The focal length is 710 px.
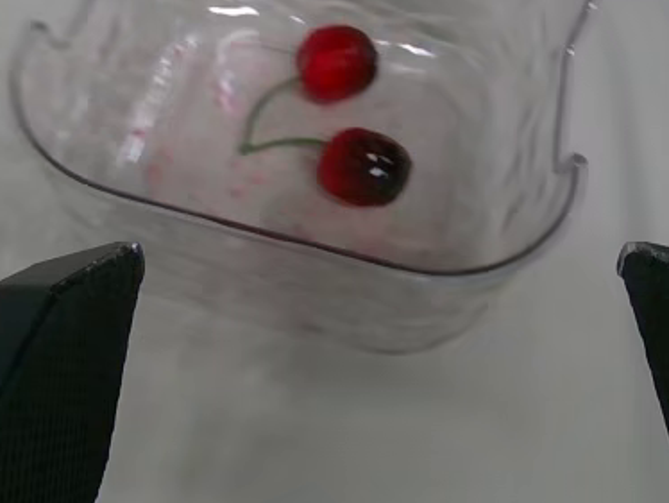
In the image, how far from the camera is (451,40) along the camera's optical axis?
0.290 metres

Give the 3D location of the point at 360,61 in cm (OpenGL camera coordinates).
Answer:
(1.0, 7.1, -26.5)

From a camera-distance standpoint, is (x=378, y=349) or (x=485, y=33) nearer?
(x=378, y=349)

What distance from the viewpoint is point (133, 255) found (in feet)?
0.324

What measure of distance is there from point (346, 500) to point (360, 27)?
0.182 metres

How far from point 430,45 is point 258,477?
18.0 centimetres

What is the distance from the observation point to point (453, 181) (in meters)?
0.258

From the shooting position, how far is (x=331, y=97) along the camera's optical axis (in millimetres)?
269

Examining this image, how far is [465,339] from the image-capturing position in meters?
0.228

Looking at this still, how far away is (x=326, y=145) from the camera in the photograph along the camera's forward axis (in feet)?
0.807

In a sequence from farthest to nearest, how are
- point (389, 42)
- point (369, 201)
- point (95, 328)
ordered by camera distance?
point (389, 42) > point (369, 201) > point (95, 328)

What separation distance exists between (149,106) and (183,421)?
0.386ft

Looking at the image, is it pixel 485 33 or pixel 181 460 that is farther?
pixel 485 33

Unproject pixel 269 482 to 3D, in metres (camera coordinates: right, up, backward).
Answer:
(-0.018, -0.064, -0.200)

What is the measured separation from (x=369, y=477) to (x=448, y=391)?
3.6cm

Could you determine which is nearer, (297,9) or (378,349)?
(378,349)

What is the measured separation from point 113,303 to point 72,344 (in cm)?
1.5

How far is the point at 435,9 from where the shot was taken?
0.975 feet

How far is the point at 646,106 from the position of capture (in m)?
0.289

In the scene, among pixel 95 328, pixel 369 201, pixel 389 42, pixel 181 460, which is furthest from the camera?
pixel 389 42

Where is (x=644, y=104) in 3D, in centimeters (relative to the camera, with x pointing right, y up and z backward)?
(12.7, 6.0, -28.9)

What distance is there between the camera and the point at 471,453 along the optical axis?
211 millimetres

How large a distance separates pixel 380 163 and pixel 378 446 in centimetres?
9.0
